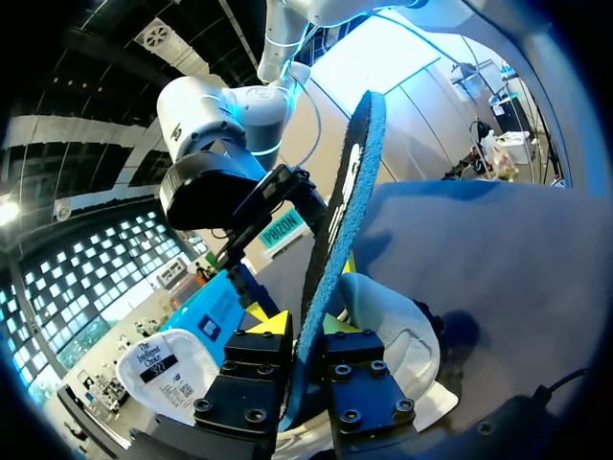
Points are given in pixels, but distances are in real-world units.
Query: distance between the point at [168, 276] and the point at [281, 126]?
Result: 368 cm
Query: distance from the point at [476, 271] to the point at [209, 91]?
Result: 39 cm
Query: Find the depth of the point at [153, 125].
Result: 366 cm
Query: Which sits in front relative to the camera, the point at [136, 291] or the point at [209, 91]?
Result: The point at [209, 91]
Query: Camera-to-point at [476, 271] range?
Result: 16 cm
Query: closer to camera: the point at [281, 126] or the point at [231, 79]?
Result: The point at [281, 126]
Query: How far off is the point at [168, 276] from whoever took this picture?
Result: 295 cm
